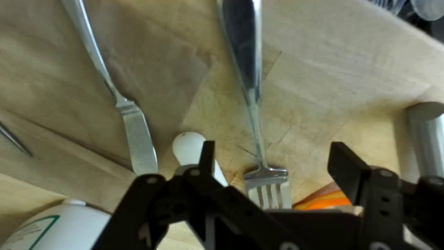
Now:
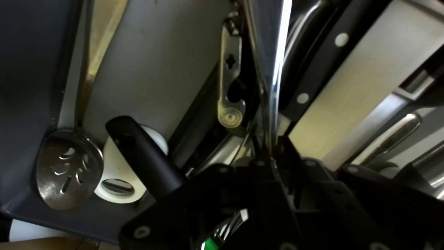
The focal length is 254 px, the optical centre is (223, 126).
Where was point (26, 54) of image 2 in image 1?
out of view
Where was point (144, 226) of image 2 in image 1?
on the gripper
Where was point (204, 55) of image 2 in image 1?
out of view
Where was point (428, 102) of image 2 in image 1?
out of view
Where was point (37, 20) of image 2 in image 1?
out of view
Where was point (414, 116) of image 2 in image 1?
out of view
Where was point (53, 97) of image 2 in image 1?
out of view
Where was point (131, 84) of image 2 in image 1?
out of view
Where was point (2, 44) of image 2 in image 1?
out of view
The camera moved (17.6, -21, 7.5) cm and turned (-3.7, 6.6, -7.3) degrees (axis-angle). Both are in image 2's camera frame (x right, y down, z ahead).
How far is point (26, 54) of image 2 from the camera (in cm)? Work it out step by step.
In image 1: out of view, so can't triangulate
Depth ≈ 13.6 cm
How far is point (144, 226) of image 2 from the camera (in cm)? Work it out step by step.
In image 1: it moves with the camera, so can't triangulate
Depth ≈ 8.5 cm
